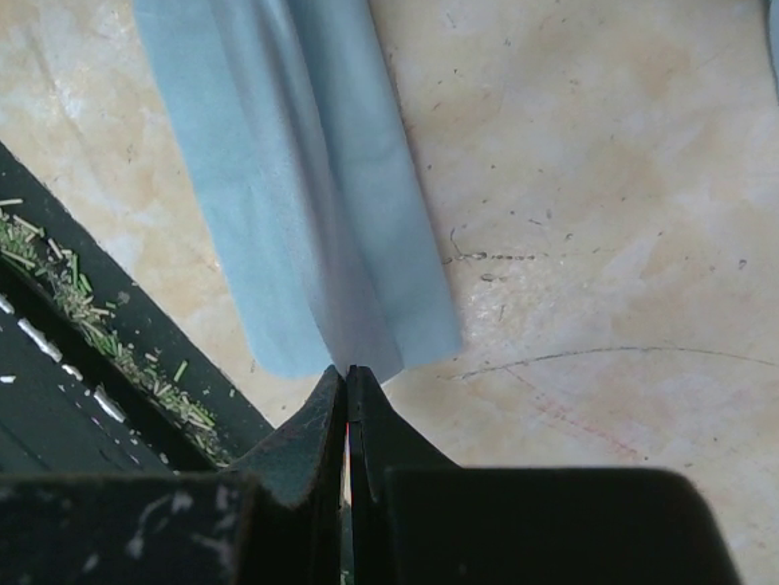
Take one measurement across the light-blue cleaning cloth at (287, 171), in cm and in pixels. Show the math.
Real size ≈ 6.9 cm
Opposite edges: (197, 197), (405, 138)
Size in pixels = √((405 − 197)² + (197 − 138)²) = 216 px
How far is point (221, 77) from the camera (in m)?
0.159
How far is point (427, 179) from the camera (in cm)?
16.3
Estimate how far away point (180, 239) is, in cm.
17.5
